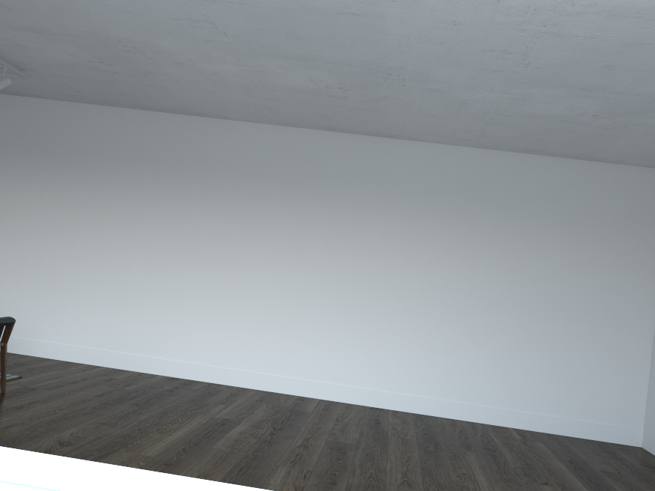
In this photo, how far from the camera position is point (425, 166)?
797 cm

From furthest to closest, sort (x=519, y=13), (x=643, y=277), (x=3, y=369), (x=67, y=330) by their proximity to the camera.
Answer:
(x=67, y=330)
(x=643, y=277)
(x=3, y=369)
(x=519, y=13)

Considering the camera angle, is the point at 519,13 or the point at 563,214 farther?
the point at 563,214

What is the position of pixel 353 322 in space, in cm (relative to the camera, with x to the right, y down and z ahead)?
(31, 93, 793)

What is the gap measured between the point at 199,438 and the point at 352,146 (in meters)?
4.11

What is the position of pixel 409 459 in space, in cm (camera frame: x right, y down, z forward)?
(69, 180, 555)

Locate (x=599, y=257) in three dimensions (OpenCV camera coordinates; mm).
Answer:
(3185, 145, 7693)

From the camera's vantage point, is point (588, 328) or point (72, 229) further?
point (72, 229)

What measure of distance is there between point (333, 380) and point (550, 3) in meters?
5.14

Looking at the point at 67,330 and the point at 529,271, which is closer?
the point at 529,271

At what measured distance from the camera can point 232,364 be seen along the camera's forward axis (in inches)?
317

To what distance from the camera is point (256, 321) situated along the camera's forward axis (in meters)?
8.05

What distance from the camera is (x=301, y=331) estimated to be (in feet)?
26.2

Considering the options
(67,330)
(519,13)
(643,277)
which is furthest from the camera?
(67,330)

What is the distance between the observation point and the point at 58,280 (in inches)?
328

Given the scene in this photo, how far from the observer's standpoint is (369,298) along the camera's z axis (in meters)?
7.93

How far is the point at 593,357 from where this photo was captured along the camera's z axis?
7623mm

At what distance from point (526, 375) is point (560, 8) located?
4.79m

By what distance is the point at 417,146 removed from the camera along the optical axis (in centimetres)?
800

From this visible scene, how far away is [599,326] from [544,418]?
1247 millimetres

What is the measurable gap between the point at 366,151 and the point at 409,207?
0.86 meters

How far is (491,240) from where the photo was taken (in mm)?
7832

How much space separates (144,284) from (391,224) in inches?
123
